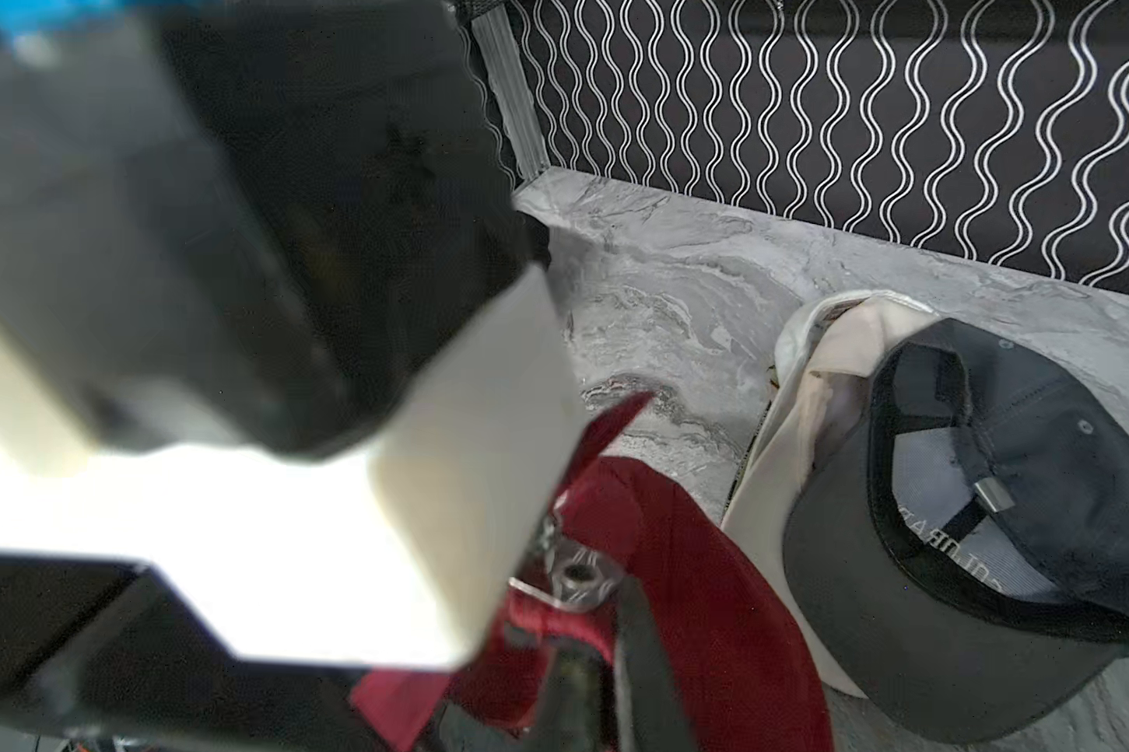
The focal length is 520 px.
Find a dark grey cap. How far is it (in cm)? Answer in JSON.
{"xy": [985, 550], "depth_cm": 35.2}
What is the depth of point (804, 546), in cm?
36.3
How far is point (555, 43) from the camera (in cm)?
82.6
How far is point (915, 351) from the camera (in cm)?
39.9
